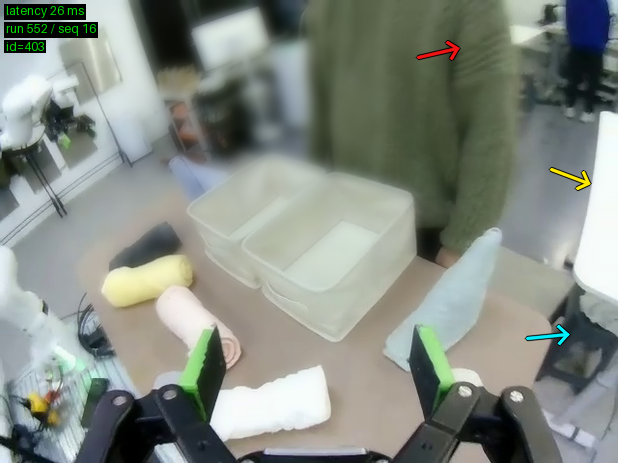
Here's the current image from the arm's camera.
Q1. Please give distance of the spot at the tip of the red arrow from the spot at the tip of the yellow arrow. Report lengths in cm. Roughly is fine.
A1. 249

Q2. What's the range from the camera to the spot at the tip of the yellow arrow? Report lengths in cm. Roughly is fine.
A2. 206

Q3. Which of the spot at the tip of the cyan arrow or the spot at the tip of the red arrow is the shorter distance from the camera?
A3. spot at the tip of the red arrow

